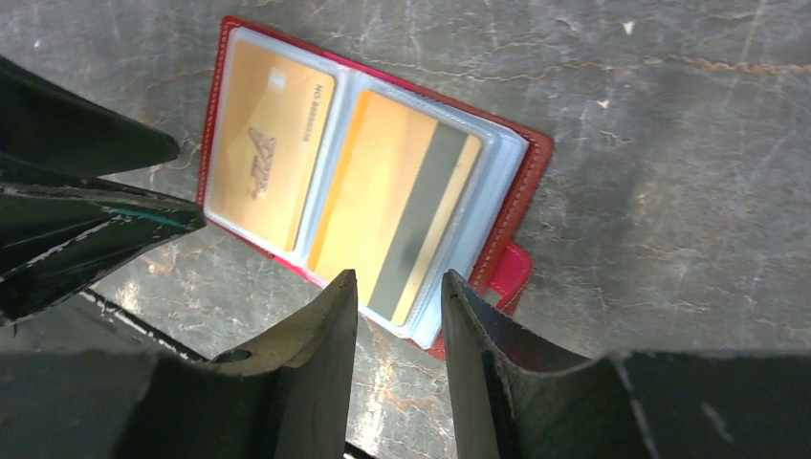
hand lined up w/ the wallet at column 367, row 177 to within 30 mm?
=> yep
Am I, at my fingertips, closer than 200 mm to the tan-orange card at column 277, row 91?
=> yep
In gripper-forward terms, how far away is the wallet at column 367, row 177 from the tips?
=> About 43 mm along the axis.
